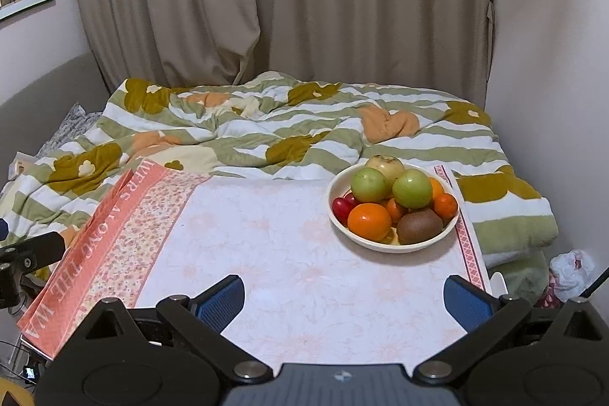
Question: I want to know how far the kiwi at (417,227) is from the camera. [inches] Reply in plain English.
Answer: The kiwi at (417,227) appears at a camera distance of 16.1 inches.

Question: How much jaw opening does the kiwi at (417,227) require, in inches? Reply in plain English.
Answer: The width across the kiwi at (417,227) works out to 1.6 inches.

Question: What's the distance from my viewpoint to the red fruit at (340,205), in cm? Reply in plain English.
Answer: The camera is separated from the red fruit at (340,205) by 44.6 centimetres.

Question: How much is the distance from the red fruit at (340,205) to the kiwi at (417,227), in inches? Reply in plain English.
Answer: Measured in 3D, the distance from the red fruit at (340,205) to the kiwi at (417,227) is 4.4 inches.

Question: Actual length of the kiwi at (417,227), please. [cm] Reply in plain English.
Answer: Along its longest axis, the kiwi at (417,227) measures 6.4 centimetres.

